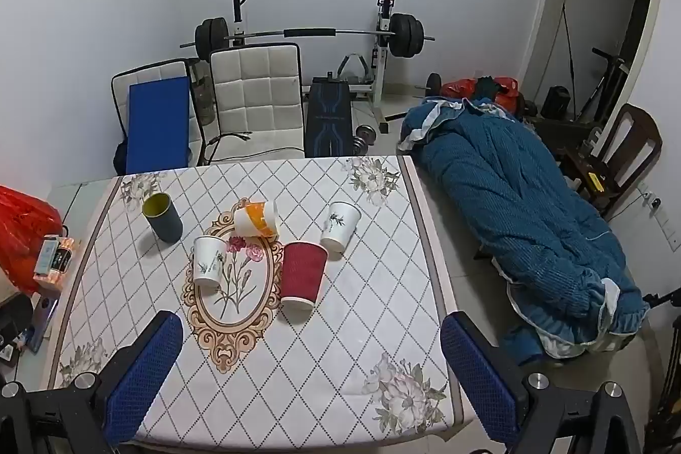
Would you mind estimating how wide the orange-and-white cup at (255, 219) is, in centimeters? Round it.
around 9 centimeters

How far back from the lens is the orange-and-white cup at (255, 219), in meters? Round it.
around 0.64 meters

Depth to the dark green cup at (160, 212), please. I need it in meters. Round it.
around 0.65 meters

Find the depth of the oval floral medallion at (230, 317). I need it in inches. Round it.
around 23 inches

